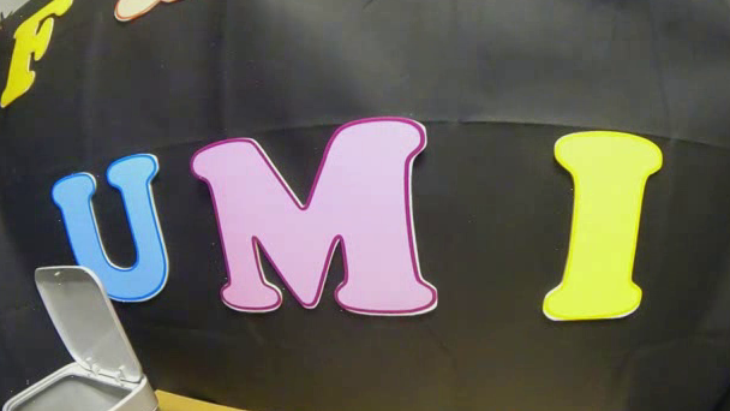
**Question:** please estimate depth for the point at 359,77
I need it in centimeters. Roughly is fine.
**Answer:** 48 centimeters

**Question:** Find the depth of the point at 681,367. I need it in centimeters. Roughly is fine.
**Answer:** 43 centimeters

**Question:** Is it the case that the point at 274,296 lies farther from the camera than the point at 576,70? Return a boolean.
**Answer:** true

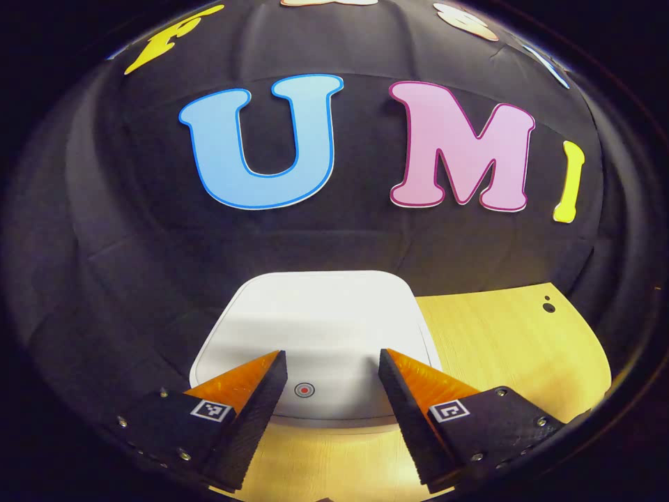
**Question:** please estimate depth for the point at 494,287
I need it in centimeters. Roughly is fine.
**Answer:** 59 centimeters

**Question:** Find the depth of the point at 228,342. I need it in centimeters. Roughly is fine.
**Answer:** 18 centimeters

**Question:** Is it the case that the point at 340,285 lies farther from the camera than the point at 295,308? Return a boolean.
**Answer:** true

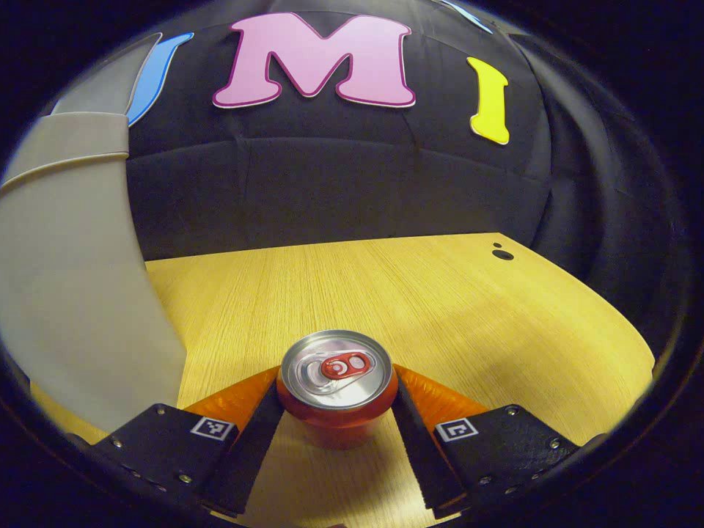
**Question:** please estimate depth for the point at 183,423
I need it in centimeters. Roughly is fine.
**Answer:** 5 centimeters

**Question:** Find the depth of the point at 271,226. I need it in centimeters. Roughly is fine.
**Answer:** 45 centimeters

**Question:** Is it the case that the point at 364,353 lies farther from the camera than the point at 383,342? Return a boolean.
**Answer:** false

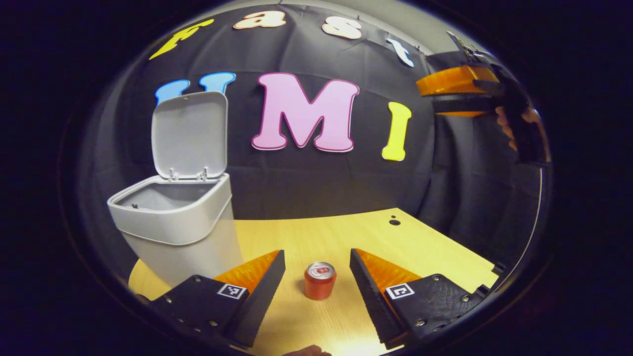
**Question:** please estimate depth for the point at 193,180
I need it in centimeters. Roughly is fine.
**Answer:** 27 centimeters

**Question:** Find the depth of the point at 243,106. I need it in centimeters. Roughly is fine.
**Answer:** 42 centimeters

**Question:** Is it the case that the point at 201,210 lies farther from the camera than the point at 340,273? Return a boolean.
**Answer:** false

